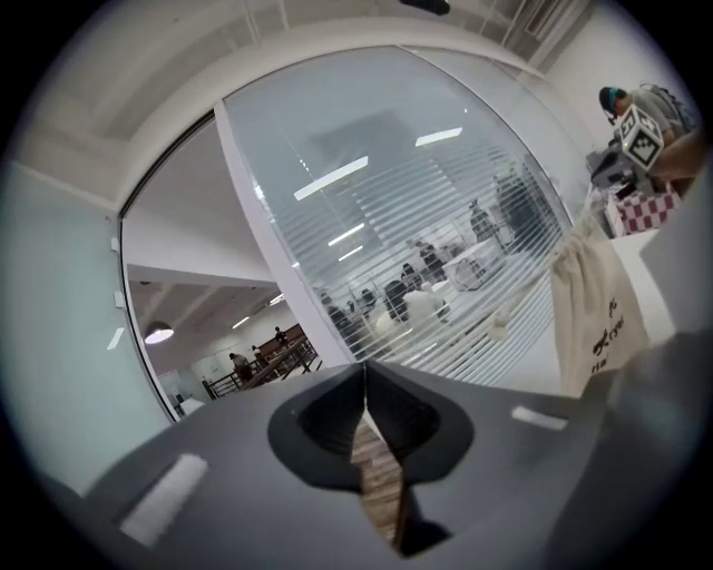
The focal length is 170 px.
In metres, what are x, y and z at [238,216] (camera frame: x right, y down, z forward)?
(-1.835, -1.020, 2.171)

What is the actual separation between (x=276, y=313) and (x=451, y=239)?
9.494 ft

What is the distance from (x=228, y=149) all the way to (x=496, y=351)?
3.562 ft

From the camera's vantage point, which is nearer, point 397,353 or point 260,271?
point 397,353

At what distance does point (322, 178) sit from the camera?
1.385ft

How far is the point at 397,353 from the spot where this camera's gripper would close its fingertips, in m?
0.329

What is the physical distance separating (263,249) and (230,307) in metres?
3.182

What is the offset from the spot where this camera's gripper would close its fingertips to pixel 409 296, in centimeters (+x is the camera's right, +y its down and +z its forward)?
(12.1, -1.8, 30.4)

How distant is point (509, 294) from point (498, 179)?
403mm

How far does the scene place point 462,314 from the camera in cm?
41.1

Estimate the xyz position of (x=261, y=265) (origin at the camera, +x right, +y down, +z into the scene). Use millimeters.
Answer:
(-1592, -282, 2529)

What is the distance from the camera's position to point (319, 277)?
406 millimetres

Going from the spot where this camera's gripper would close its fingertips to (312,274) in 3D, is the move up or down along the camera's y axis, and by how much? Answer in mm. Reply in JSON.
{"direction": "up", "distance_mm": 74}

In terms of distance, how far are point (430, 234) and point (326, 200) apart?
0.960ft

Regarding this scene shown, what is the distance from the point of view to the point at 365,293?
0.411 meters

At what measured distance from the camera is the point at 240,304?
267.1 centimetres

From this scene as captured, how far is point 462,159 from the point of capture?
437mm

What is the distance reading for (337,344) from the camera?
0.380 metres

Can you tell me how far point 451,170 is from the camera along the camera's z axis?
435 millimetres

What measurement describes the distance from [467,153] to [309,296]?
697 mm

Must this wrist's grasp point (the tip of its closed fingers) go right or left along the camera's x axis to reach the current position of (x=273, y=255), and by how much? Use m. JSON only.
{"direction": "left", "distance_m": 0.214}

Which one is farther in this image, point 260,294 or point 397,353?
point 260,294

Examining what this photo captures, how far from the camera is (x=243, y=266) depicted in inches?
82.26

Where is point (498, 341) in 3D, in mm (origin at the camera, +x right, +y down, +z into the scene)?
(418, 176, 401)

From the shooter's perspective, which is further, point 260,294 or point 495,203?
point 260,294
